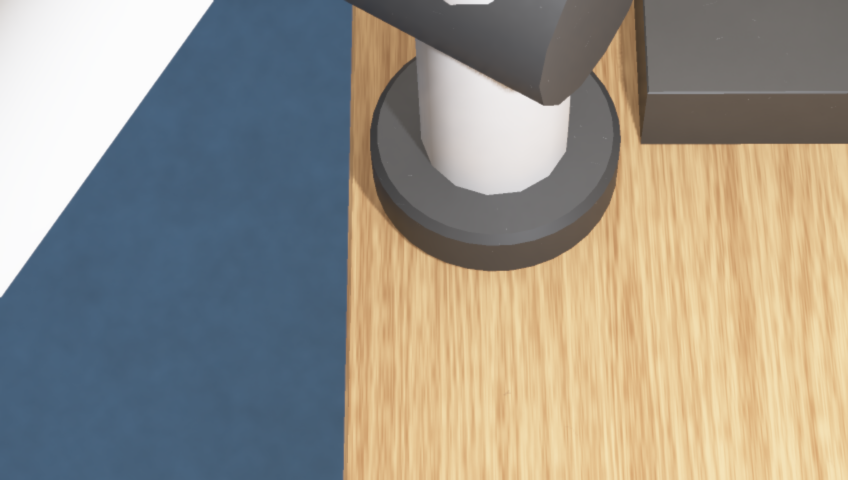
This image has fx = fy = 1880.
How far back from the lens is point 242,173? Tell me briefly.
In camera coordinates, point 242,173 has a depth of 202.0 cm.

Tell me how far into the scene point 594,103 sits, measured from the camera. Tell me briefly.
The range from the camera to point 594,103 is 94.3 cm.

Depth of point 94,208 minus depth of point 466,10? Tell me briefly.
Measured from the camera, point 94,208 sits behind point 466,10 by 123.2 cm.

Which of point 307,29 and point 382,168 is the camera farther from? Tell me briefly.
As for point 307,29 and point 382,168, the farther away is point 307,29.

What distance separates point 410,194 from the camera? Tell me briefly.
The distance from the camera to point 410,194 is 92.1 cm.

